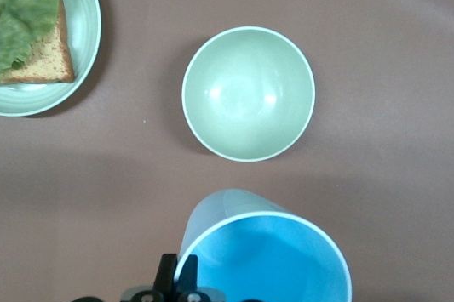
The physical width of the green bowl comes out to 13.4 cm.
The green bowl has a depth from the camera of 37.7 cm.
